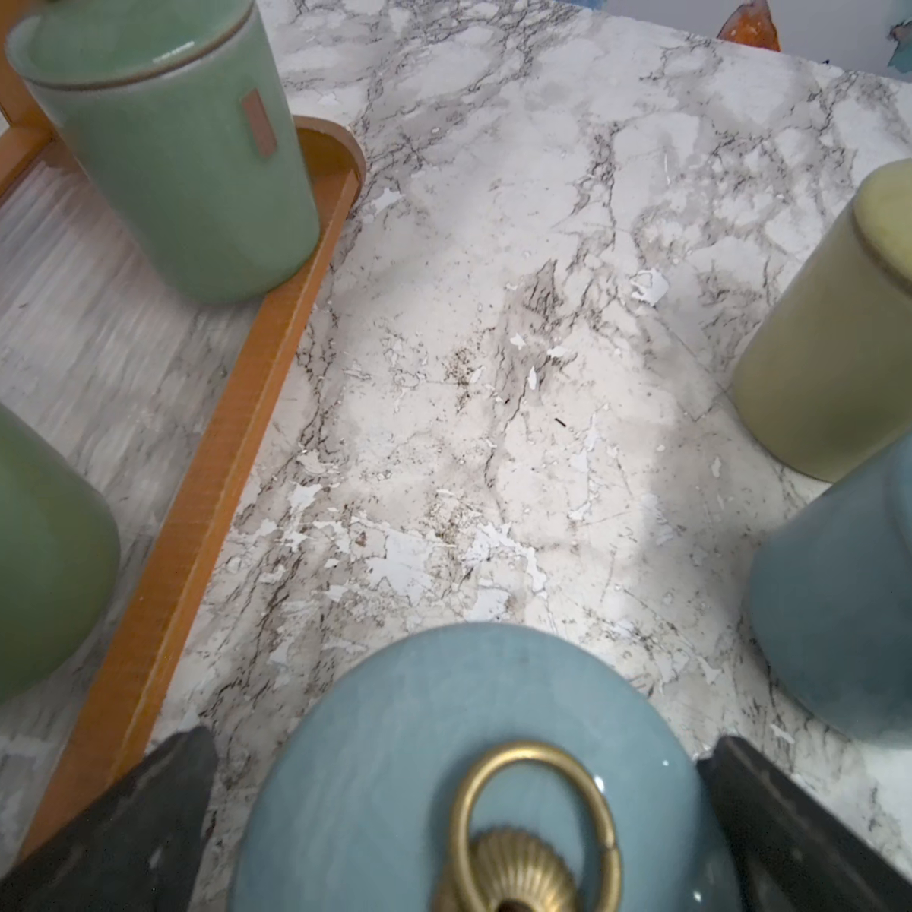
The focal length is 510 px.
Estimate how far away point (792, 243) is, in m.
0.291
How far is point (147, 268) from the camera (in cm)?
25.5
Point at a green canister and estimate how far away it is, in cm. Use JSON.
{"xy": [151, 77], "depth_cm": 14.7}
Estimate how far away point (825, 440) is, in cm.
19.4
